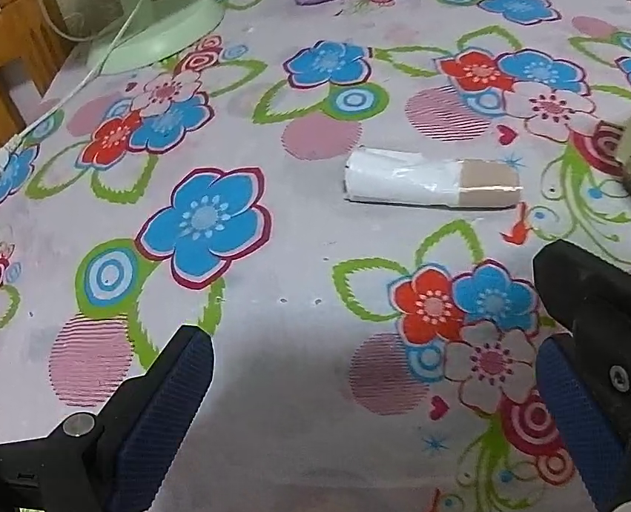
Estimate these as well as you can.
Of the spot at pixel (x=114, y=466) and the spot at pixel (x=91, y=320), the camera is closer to the spot at pixel (x=114, y=466).
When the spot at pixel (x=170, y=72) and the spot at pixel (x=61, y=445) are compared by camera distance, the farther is the spot at pixel (x=170, y=72).
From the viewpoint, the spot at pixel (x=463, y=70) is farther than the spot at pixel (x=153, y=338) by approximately 9.7 centimeters.
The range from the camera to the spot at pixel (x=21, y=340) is 23.4 centimeters.
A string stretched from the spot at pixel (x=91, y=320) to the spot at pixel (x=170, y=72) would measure 27.2 centimeters.
